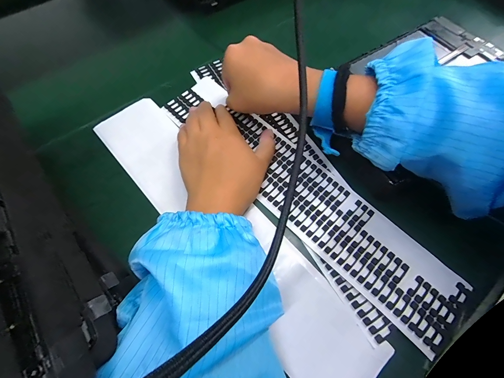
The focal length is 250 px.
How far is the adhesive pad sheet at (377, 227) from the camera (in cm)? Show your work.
Edges: (182, 94), (444, 332)
True size ≈ 35.4 cm
Size in the image = √((444 - 182)² + (332 - 94)²) = 354 px
Depth = focal length × true size / size in the image = 250 × 35.4 / 354 = 25.0 cm
